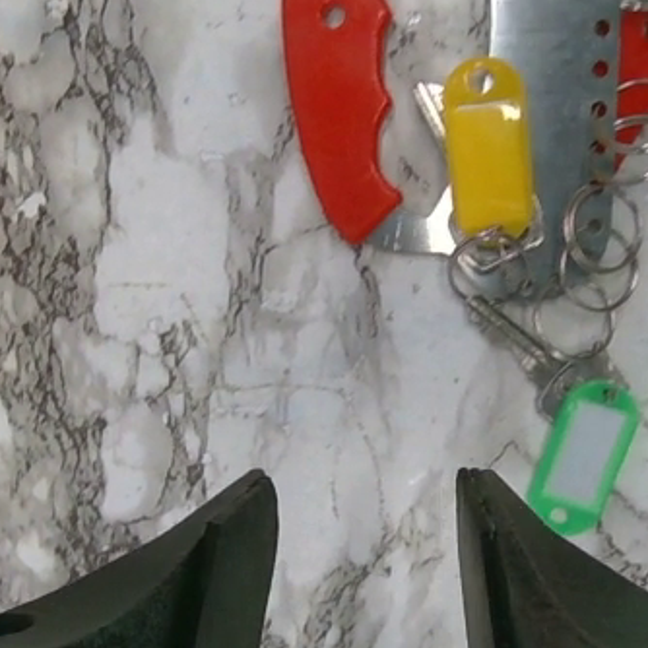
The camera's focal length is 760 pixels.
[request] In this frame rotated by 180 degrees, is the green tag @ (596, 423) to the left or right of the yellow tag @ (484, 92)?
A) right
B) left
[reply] B
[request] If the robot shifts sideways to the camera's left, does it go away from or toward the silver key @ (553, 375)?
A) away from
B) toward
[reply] A
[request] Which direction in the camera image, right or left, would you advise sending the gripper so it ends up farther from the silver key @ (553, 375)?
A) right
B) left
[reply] B
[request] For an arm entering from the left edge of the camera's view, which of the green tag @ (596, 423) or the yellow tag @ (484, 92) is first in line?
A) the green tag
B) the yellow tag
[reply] B
